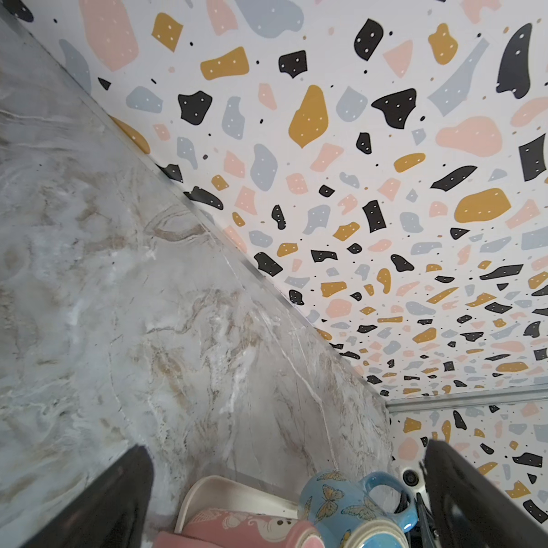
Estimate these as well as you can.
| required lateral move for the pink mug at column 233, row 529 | left |
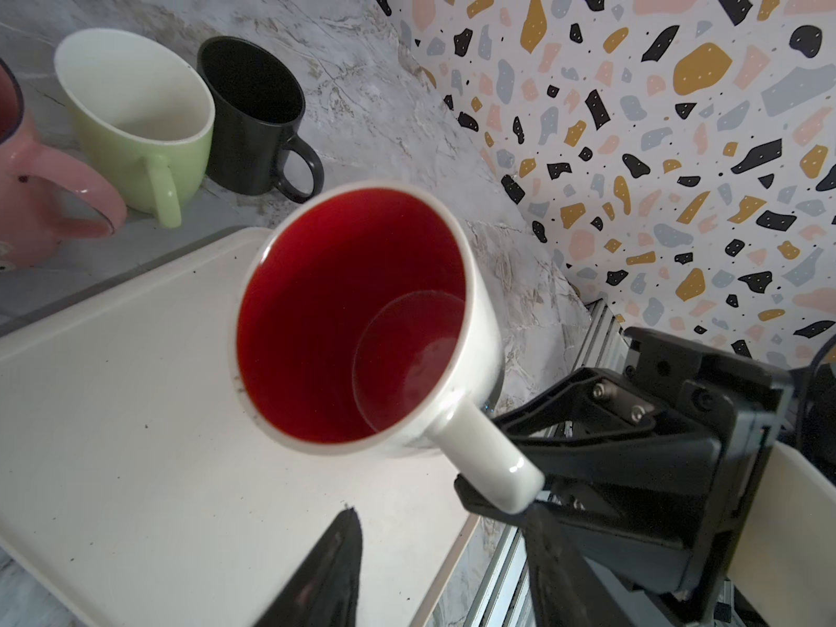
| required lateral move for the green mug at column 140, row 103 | left |
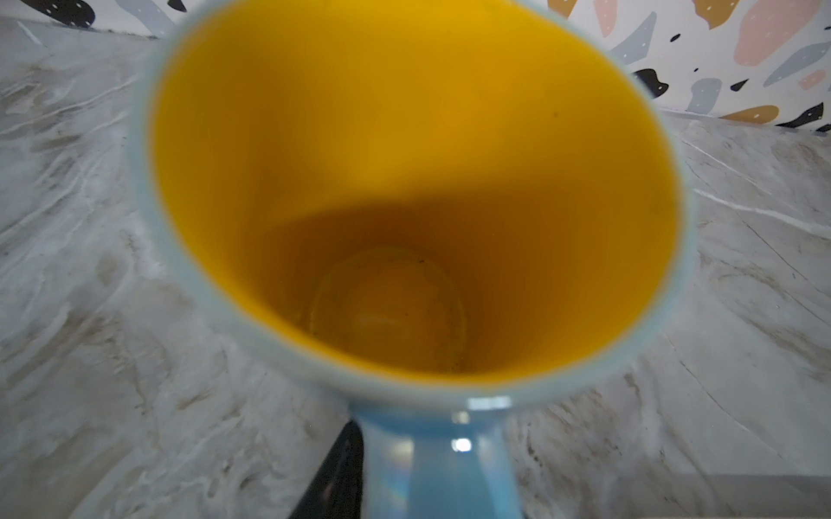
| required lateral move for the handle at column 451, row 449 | right |
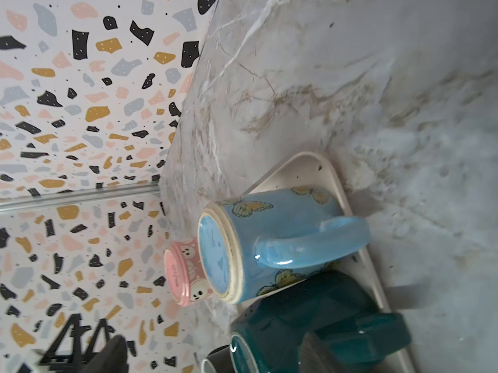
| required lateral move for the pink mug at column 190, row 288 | left |
